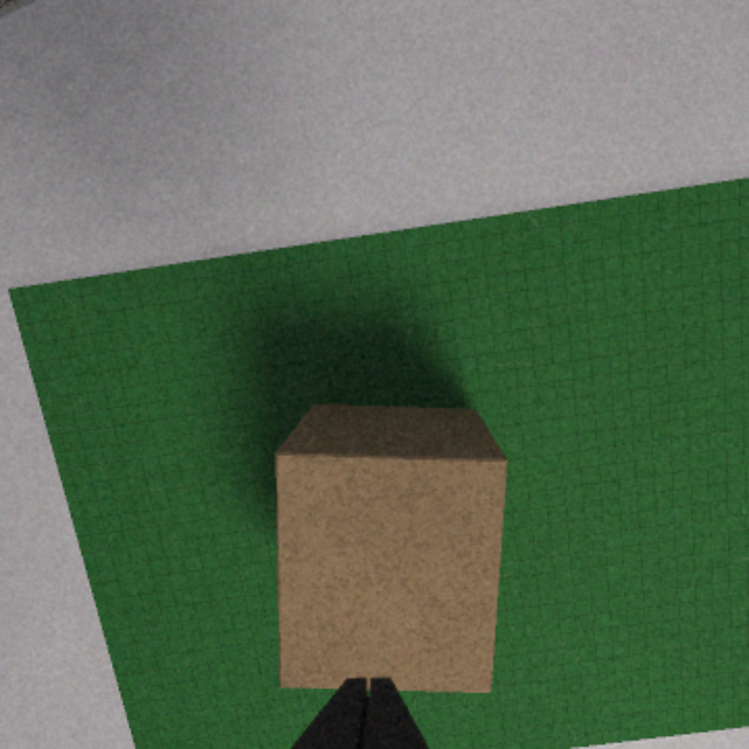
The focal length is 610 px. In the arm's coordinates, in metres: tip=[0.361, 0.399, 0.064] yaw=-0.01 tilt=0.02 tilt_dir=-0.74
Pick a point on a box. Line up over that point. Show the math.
Box: pixel (390, 548)
Spot straight below the gripper: (383, 524)
Gap right in the picture ≈ 0.002 m
Gap up in the picture ≈ -0.008 m
Picture right, in the arm's axes = (cos(yaw), sin(yaw)) = (cos(-0.01), sin(-0.01)) = (1.000, -0.010)
Picture up, in the arm's axes = (-sin(yaw), cos(yaw)) = (0.010, 1.000)
Move = gap right × picture right + gap up × picture up = 0.002 × (1.000, -0.010) + (-0.008) × (0.010, 1.000) = (0.002, -0.008) m
Target = tip + move = (0.361, 0.399) + (0.002, -0.008) = (0.363, 0.391) m
Distance to move = √(0.002² + (-0.008)²) = 0.008 m
Lined up to begin with (within 0.02 m)? 0.008 < 0.02, so yes
